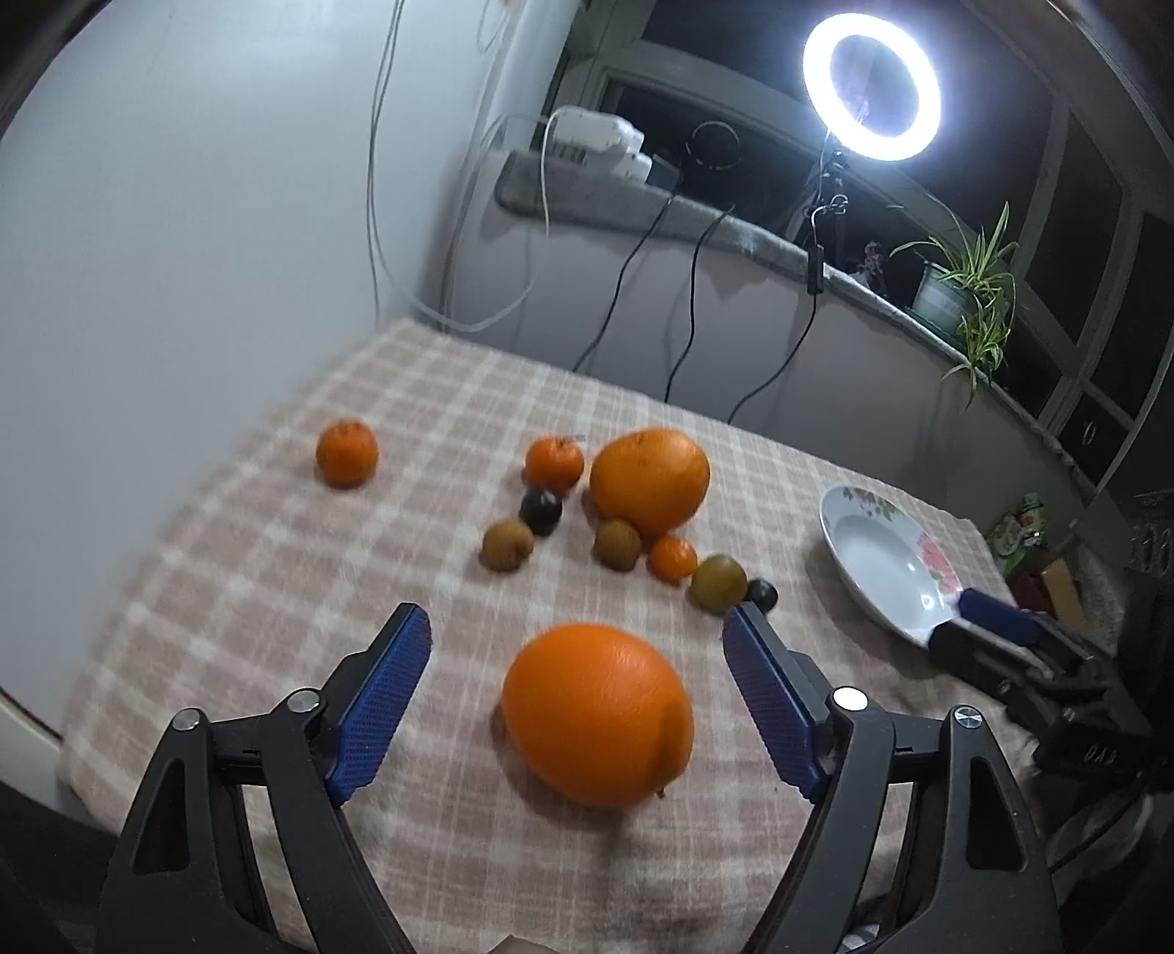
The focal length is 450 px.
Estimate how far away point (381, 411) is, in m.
0.303
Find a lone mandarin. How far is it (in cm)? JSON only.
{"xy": [347, 453], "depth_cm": 23.1}
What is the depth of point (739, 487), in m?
0.361
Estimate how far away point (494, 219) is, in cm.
49.2
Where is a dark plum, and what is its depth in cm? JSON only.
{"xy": [541, 512], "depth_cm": 25.7}
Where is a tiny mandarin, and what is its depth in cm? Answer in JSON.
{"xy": [672, 560], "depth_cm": 25.2}
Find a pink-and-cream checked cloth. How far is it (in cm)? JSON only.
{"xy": [257, 588], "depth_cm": 17.3}
